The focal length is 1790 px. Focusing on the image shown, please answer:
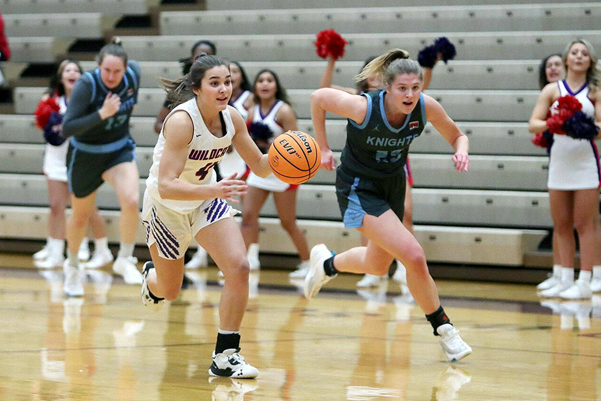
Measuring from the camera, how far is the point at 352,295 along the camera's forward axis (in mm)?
14844

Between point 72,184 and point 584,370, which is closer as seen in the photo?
point 584,370

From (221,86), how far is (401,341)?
2691mm

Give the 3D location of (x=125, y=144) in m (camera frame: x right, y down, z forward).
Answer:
(-1.38, -0.44, 14.11)

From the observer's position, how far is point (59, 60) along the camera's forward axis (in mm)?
24440

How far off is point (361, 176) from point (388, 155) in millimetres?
268

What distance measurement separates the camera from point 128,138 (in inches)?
561

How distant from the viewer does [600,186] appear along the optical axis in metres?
14.2

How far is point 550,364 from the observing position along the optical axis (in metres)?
9.27

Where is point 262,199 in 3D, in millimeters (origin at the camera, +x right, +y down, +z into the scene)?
(-357, -9, 16750)

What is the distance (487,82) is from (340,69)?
1877 mm

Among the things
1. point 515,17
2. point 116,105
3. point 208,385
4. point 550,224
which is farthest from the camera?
point 515,17

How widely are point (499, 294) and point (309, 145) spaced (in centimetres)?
642

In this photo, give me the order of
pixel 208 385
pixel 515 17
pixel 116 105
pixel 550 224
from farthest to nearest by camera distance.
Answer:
pixel 515 17 > pixel 550 224 > pixel 116 105 > pixel 208 385

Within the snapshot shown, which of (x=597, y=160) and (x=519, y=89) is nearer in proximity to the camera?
(x=597, y=160)

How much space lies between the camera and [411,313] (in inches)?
508

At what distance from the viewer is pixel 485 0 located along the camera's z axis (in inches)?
845

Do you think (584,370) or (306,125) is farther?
(306,125)

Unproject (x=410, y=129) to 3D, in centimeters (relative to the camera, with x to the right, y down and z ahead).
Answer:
(59, -38, 962)

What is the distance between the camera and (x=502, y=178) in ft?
57.8

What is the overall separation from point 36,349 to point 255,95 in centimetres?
709

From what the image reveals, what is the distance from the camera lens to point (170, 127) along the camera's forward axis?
8.57 metres

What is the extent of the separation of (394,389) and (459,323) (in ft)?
12.9
